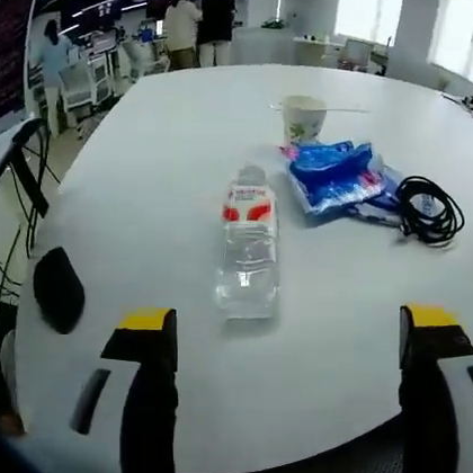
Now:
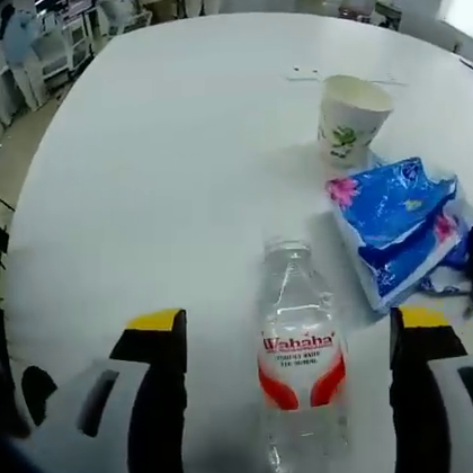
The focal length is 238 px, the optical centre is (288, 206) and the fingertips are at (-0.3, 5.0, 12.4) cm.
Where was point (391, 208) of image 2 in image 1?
[321, 159]
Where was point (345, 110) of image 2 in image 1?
[294, 112]
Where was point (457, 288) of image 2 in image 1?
[384, 218]
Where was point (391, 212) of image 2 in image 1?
[320, 160]
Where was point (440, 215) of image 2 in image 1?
[366, 171]
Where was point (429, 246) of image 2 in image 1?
[354, 186]
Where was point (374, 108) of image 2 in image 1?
[315, 111]
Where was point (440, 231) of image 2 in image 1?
[366, 181]
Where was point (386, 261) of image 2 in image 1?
[316, 186]
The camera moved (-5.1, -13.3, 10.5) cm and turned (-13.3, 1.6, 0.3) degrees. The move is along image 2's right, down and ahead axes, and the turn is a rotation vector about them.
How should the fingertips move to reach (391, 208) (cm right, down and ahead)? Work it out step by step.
In image 1: (321, 159)
Lens distortion: small
Without the rotation = (321, 159) rotated by (13.3, -1.6, -0.3) degrees = (316, 98)
Shift in y = 98 - 208 = -110 px
Pixels from centre = 98 - 206 = -108 px
Depth = (focal length · move down - pixels from centre · move ahead) / shift = (238 · (-13.3) - (-108) · 10.5) / (-110) = (-3165.4 - (-1134)) / (-110) = -2031.4 / (-110) = 18.5 cm
Right of the camera ≈ 8.5 cm
Down from the camera ≈ 0.2 cm
From the fingertips = (right, down, depth) - fingertips = (8.5, 0.2, 18.5) - (-0.3, 5.0, 12.4) = (8.8, -4.8, 6.1) cm
Between the fingers? no
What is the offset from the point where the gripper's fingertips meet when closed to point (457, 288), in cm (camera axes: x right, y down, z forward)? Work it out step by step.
In image 1: (384, 218)
Lens distortion: too large to triangulate
Depth ≈ 18.1 cm
Right of the camera ≈ 16.7 cm
Down from the camera ≈ 8.1 cm
From the fingertips = (right, down, depth) - fingertips = (16.7, 8.1, 18.1) - (-0.3, 5.0, 12.4) = (17.0, 3.1, 5.7) cm
Between the fingers? no
